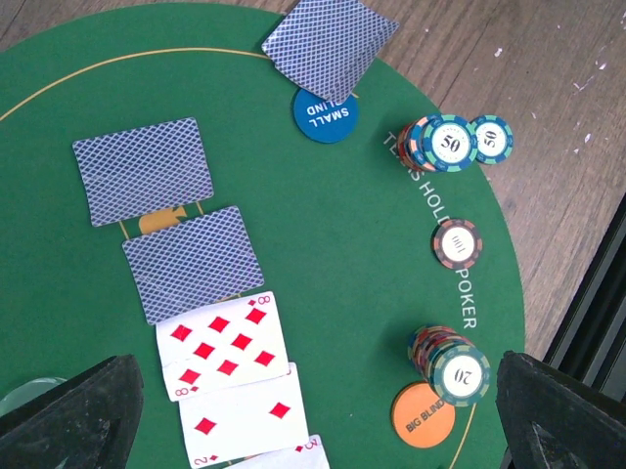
In this wrist-cam shot, is the orange chip seen at <423, 419> right of the fingers? Format: JSON
Answer: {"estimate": true}
how far in front of the tool tip is the blue chip seen at <325, 121>, along the approach
(Unit: inches) Format: JSON
Answer: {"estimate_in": 8.9}
Lateral shift needed to align the end effector with the blue chip seen at <325, 121> in inches? Format: JSON Positive means left.
Answer: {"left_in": -0.2}
Would a 7 inches advance of the TCP along its approach vector fall short of the orange chip seen at <423, 419>? Format: JSON
Answer: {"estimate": false}
Please report the up or down distance, in the wrist camera image, between the gripper's pointing line and the orange chip seen at <423, 419>. (Unit: inches) Format: JSON Count up as positive.
Answer: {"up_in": -6.8}
